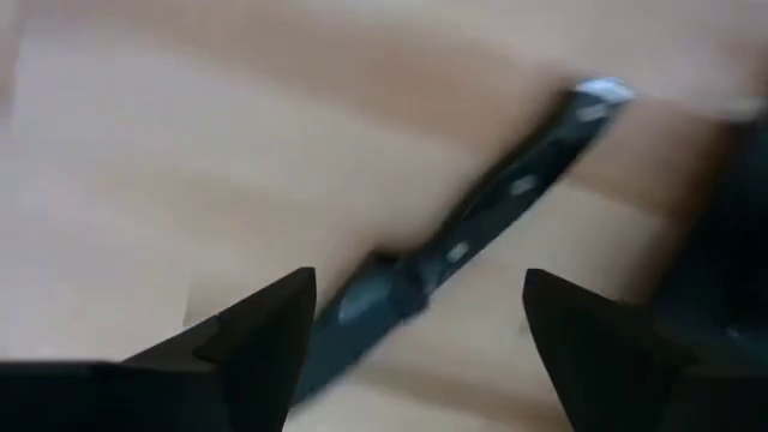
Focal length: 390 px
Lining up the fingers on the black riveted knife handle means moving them 4.2 centimeters right and 1.7 centimeters up.
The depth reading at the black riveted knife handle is 15.1 centimeters.
